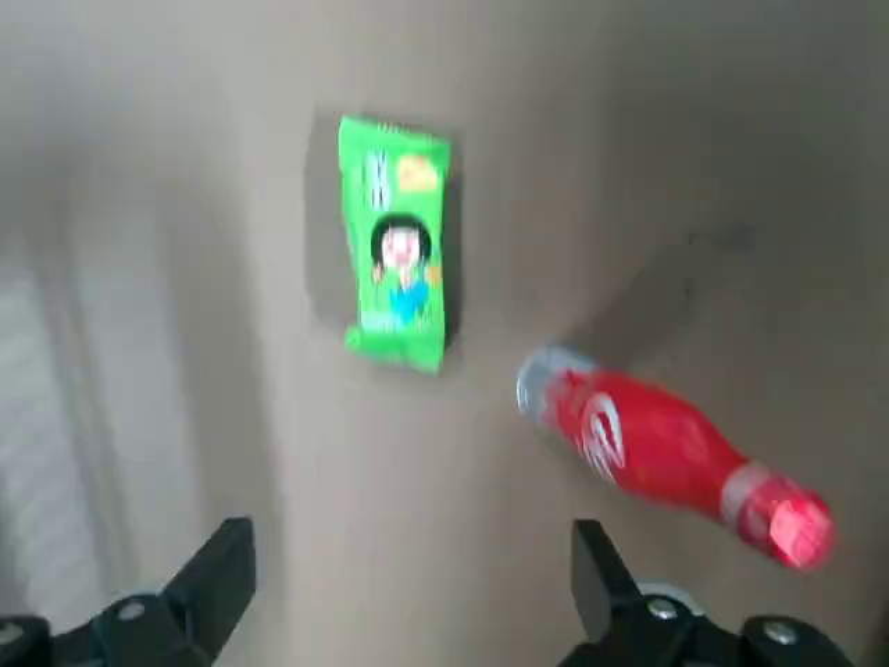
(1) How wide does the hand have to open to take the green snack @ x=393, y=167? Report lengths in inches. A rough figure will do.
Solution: roughly 2 inches
